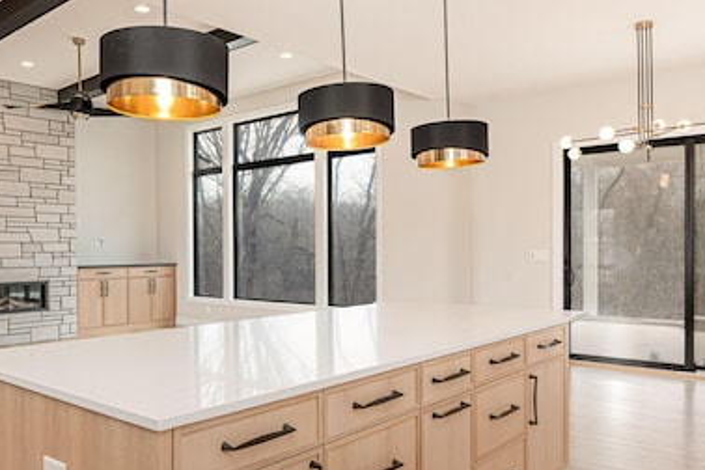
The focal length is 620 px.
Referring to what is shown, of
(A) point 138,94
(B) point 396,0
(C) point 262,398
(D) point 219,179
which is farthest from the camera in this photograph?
(D) point 219,179

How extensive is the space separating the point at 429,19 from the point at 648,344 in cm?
376

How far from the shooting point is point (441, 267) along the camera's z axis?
6625mm

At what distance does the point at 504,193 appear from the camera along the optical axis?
22.3ft

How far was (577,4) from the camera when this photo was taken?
4.27 m

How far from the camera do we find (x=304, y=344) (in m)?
2.21

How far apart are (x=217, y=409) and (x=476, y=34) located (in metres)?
4.06

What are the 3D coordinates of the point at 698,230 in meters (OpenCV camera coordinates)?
(3.02, -0.03, 5.84)

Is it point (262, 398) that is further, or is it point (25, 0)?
point (25, 0)

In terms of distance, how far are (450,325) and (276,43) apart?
2.92 meters

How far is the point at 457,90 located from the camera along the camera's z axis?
6420 millimetres

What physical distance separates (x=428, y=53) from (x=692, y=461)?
3.38 metres

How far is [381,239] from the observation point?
6.95m

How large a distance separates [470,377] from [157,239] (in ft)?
25.0

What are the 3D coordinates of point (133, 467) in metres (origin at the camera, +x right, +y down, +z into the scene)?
(-0.49, 0.52, 1.31)

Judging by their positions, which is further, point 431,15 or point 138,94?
point 431,15

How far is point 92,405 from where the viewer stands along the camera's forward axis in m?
1.35

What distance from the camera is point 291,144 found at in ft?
25.9

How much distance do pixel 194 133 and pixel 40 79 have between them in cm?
232

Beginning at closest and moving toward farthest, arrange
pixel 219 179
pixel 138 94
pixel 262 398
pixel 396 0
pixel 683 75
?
pixel 262 398
pixel 138 94
pixel 396 0
pixel 683 75
pixel 219 179

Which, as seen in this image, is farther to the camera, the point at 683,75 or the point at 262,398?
the point at 683,75

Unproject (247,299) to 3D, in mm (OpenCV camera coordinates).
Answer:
(-1451, 882, 8295)

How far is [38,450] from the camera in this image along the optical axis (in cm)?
155
